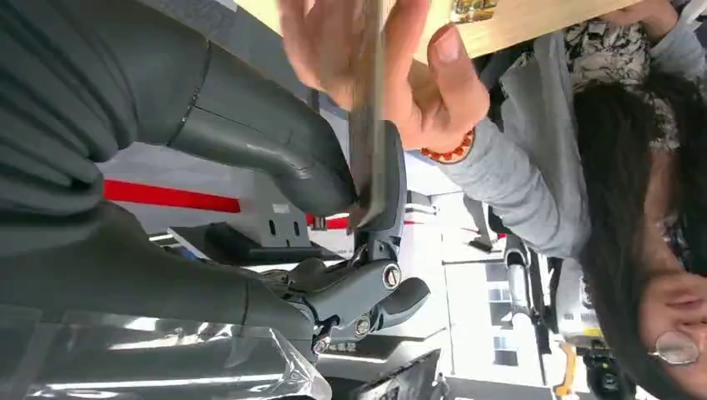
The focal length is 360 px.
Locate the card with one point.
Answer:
(367, 125)

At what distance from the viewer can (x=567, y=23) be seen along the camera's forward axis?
472 mm
